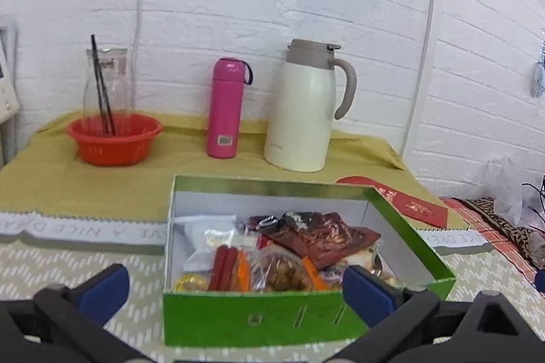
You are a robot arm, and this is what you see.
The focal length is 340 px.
Input: If the hand sits mid-frame, which side of it, left or right, has more room to spare because of the red bowl at 113,141?
Output: Right.
Input: Where would you grab the red bowl at 113,141, its right or left side, to pull it in toward the middle of the image?
Output: Right.
